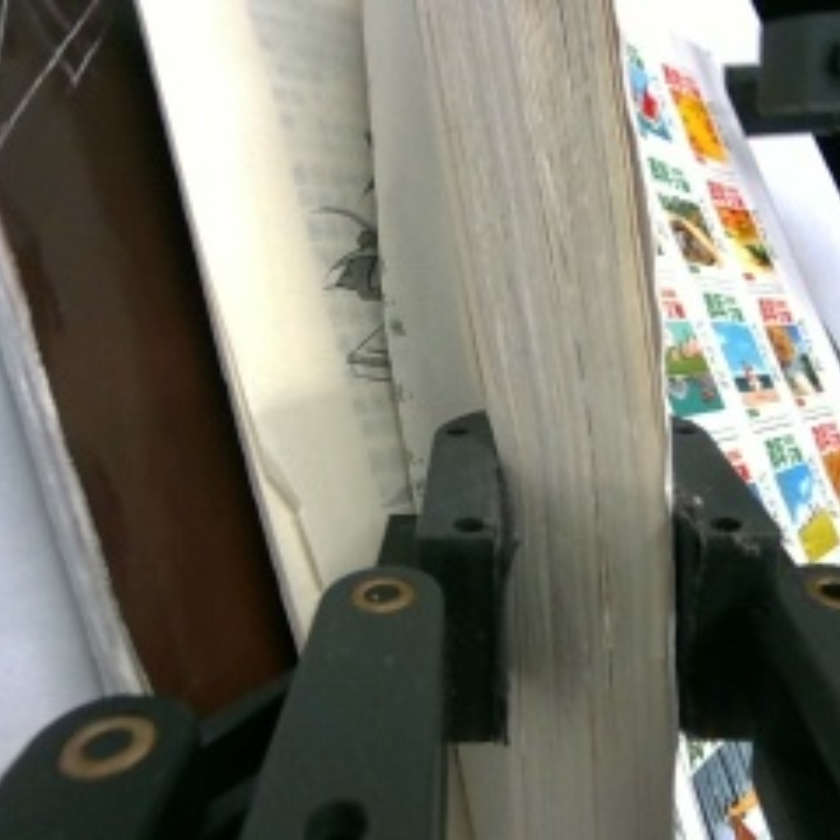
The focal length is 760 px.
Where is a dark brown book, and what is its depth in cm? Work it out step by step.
Location: (113, 351)
Edges: (47, 369), (207, 329)
Span in the image = sqrt((207 - 47)**2 + (369 - 329)**2) = 165 px
Real span ~ 2.5 cm
Depth = focal length * real span / span in the image = 760 * 2.5 / 165 = 11.5 cm
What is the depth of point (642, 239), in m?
0.085
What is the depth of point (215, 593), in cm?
10.7
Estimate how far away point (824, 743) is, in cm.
6.1
